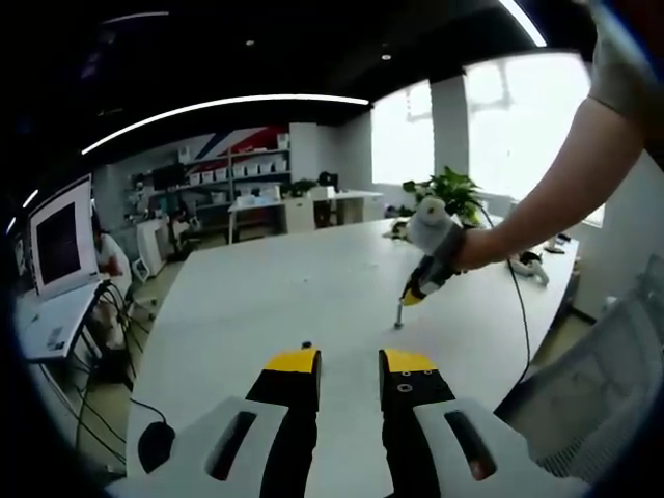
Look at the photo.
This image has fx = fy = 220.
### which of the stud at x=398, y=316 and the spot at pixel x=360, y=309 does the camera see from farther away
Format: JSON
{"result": "spot at pixel x=360, y=309"}

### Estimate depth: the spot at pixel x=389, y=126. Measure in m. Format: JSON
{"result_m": 3.71}

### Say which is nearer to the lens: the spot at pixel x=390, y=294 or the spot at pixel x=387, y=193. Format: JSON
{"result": "spot at pixel x=390, y=294"}

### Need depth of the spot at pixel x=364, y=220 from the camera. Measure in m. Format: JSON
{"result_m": 3.46}

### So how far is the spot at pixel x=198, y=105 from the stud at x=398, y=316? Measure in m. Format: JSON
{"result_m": 4.76}

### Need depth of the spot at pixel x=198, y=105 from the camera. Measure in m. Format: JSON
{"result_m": 2.74}

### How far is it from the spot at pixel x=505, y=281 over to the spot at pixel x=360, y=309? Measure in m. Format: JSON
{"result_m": 0.51}

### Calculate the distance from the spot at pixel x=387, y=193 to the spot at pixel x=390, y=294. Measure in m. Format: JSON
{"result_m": 3.98}

